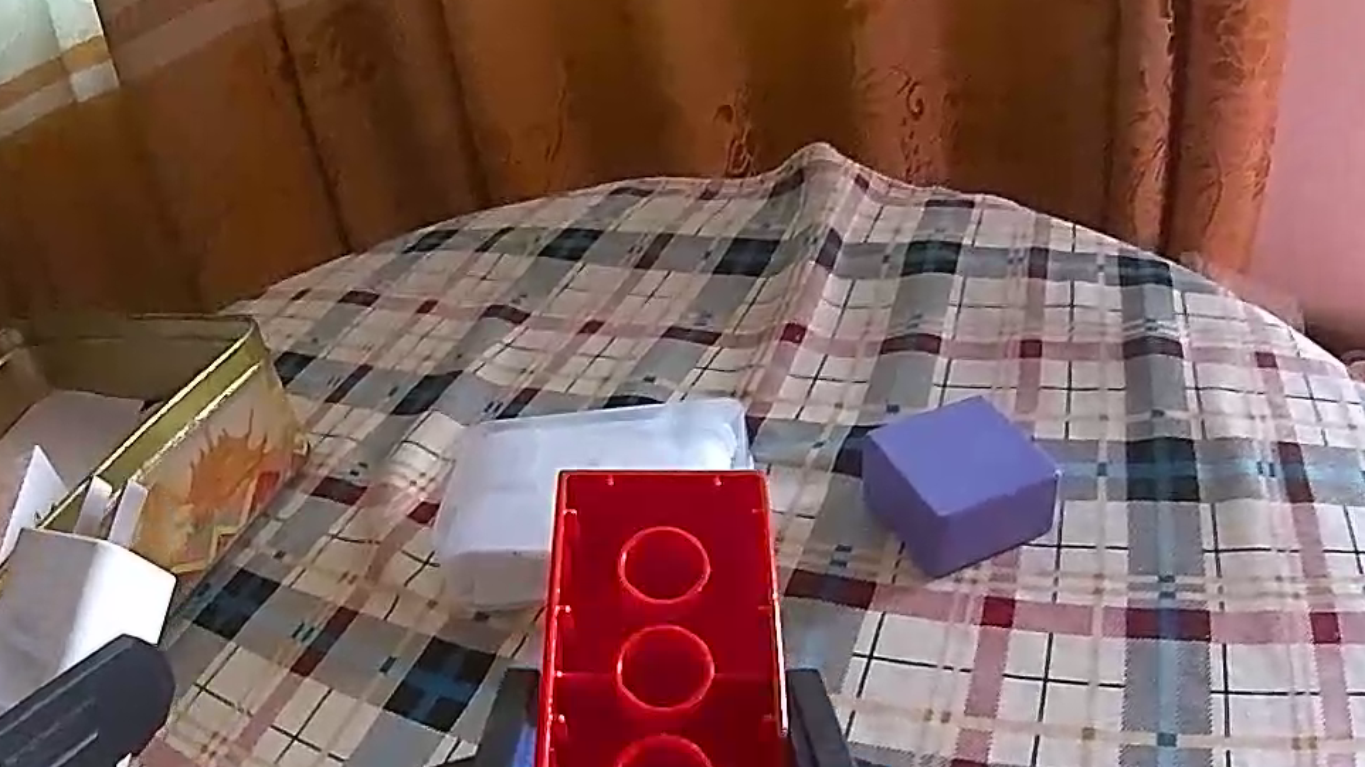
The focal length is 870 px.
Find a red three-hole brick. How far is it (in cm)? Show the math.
Location: (662, 685)
Opposite edges: (537, 694), (782, 692)
Apparent span = √((782 - 537)² + (694 - 692)²) = 245 px
True span ≈ 3.2 cm
Distance from the camera = focal length · true span / apparent span = 870 · 3.2 / 245 = 11.4 cm
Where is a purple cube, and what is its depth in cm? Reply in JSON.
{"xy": [957, 486], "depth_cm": 19.8}
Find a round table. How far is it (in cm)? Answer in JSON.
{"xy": [1212, 699], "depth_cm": 15.3}
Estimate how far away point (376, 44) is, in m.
0.661
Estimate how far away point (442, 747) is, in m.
0.190
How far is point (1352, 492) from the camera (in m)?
0.178
